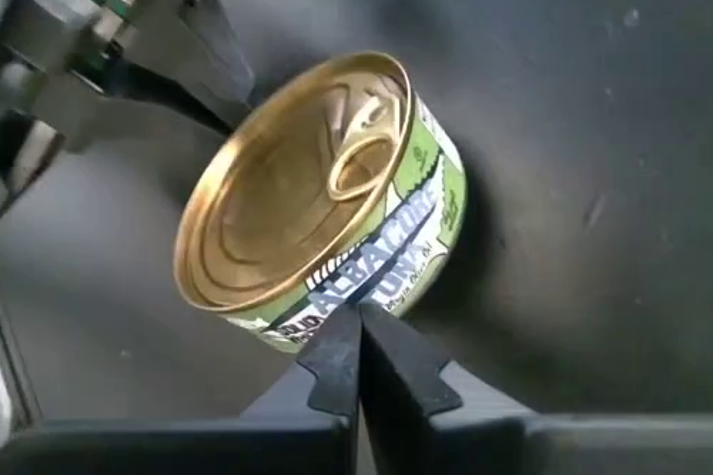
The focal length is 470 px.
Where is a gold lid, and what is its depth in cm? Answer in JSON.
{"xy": [303, 167], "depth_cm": 14.7}
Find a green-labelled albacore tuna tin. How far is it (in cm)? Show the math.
Location: (281, 254)
Opposite edges: (189, 301), (443, 133)
Apparent span = √((443 − 189)² + (301 − 133)²) = 305 px
Physical span ≈ 8.4 cm
Distance from the camera = focal length × physical span ÷ apparent span = 470 × 8.4 ÷ 305 = 12.9 cm
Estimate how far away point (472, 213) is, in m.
0.15
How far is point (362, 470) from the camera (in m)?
0.16
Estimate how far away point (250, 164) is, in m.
0.16
